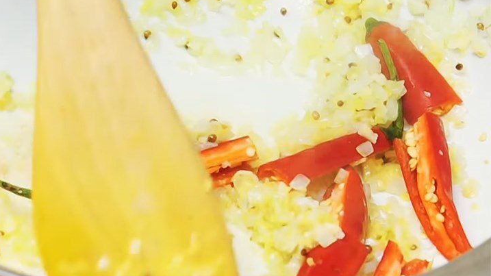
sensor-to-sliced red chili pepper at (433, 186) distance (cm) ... 37
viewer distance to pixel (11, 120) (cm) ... 40
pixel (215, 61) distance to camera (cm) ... 41
